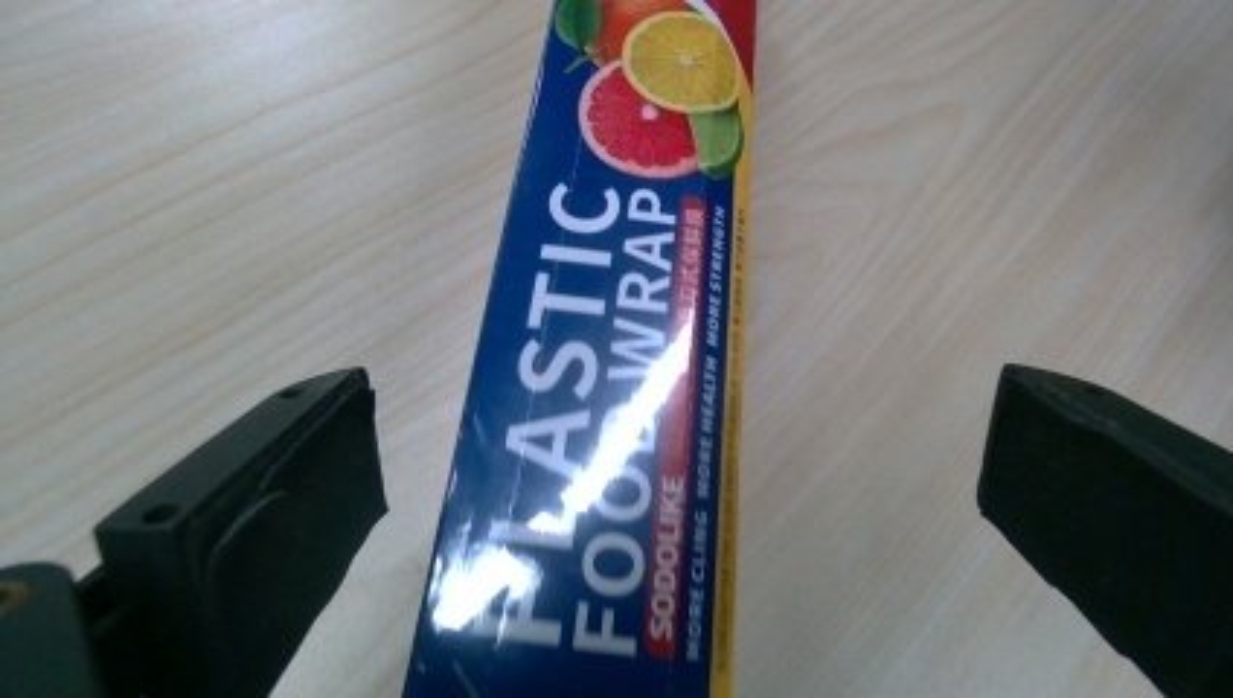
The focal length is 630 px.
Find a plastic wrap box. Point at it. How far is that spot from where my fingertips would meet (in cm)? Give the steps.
Where the fingertips would meet: pixel (670, 391), depth ≈ 11.4 cm
Plastic wrap box: pixel (612, 379), depth ≈ 11.1 cm
Ahead = object depth − fingertip depth = 11.1 − 11.4 = -0.3 cm
Right of the fingertips ≈ -1.0 cm
Down from the fingertips ≈ -0.2 cm
Distance = √(ahead² + right² + down²) = √((-0.3)² + (-1.0)² + (-0.2)²) = 1.1 cm
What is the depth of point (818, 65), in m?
0.226
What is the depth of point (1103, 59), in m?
0.254
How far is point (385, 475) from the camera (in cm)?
15.1
